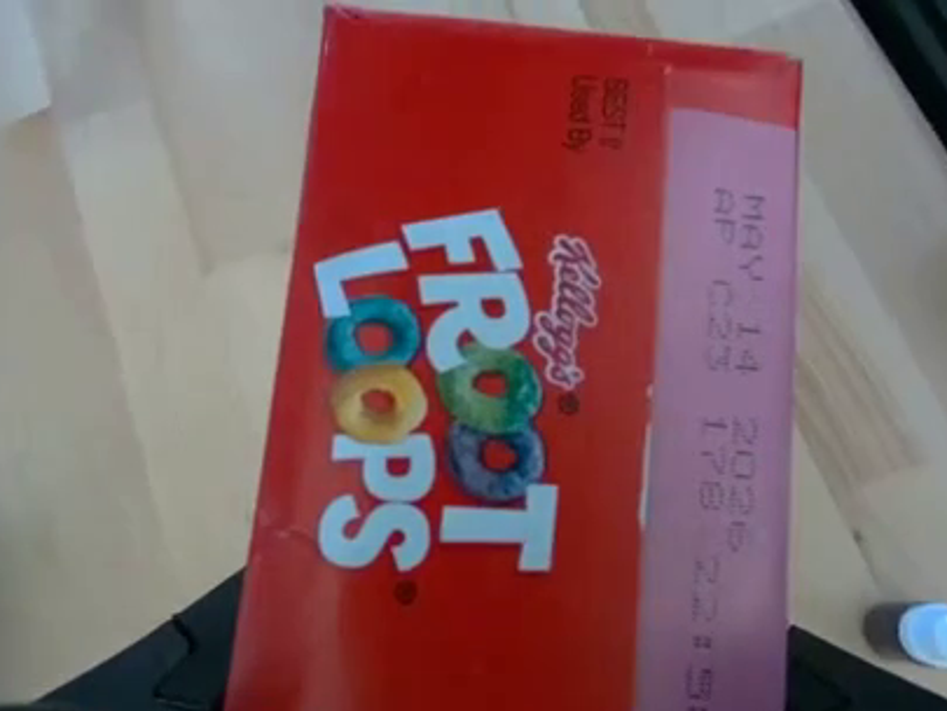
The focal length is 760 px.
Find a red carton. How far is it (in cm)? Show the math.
Position in the image: (506, 681)
Opposite edges: (271, 423), (789, 447)
Size in pixels = sqrt((789 - 271)^2 + (447 - 423)^2) = 519 px
True size ≈ 4.0 cm
Depth = focal length * true size / size in pixels = 760 * 4.0 / 519 = 5.9 cm
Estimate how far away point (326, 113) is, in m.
0.065
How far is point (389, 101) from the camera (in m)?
0.064
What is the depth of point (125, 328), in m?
0.322
